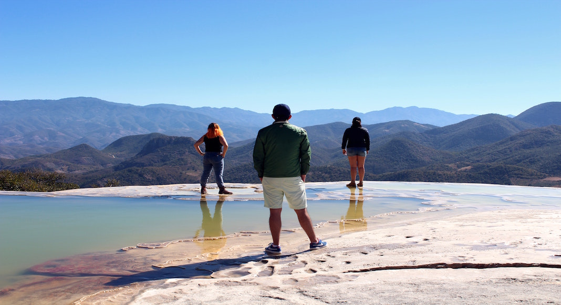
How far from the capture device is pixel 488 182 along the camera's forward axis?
5159 cm

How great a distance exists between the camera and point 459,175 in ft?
186

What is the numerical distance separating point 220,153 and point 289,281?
5709 millimetres

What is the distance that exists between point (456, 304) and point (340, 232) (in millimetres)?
2974

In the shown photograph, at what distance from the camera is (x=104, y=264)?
12.7 ft

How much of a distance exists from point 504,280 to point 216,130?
6.47m

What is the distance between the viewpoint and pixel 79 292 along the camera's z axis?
310 cm

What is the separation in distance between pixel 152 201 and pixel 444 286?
6.63m

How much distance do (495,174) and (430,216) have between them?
55.5m

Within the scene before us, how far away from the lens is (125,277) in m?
3.46

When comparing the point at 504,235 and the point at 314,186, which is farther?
the point at 314,186

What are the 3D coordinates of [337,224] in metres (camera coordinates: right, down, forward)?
(0.82, 1.03, 5.83)

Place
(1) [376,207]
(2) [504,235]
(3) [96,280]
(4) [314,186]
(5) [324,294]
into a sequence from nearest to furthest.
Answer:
(5) [324,294] < (3) [96,280] < (2) [504,235] < (1) [376,207] < (4) [314,186]

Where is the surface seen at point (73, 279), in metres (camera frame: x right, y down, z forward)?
(-1.74, 1.07, 3.41)

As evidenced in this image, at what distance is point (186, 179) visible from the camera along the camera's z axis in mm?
72562

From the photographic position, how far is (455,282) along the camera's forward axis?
2.66 metres

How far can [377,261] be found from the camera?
3414 mm

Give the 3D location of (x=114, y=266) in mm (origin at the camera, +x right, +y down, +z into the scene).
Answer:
(-1560, 1067, 3799)

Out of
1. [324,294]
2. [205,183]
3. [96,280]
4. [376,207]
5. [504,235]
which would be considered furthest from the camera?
[205,183]

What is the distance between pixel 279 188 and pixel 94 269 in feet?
6.18

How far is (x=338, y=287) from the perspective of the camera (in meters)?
2.74

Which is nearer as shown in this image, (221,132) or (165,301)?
(165,301)
